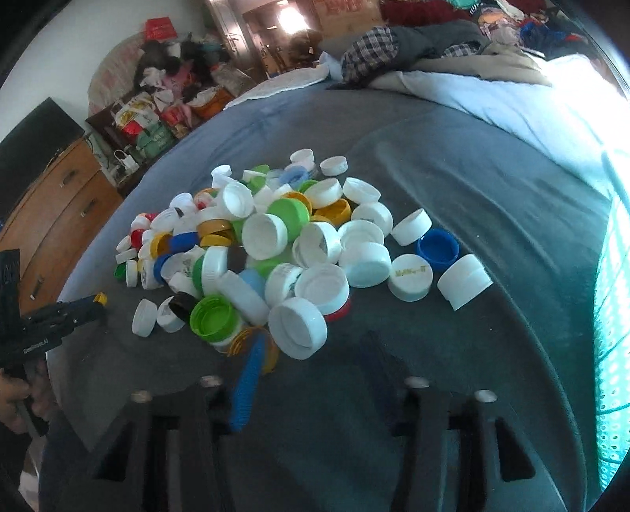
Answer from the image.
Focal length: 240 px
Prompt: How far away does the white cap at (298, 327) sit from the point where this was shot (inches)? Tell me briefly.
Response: The z-distance from the camera to the white cap at (298, 327) is 4.7 in.

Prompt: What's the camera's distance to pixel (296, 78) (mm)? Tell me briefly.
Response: From where the picture was taken, pixel (296, 78) is about 724 mm away.

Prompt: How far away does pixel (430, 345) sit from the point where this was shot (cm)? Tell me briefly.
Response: Measured from the camera, pixel (430, 345) is 12.0 cm away.

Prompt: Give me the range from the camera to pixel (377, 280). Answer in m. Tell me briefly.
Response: The depth of pixel (377, 280) is 0.145 m.

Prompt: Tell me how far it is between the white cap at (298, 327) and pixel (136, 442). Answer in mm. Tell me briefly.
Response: The vector from the white cap at (298, 327) to pixel (136, 442) has a length of 92 mm.

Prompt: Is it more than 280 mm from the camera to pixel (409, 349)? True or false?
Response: False.

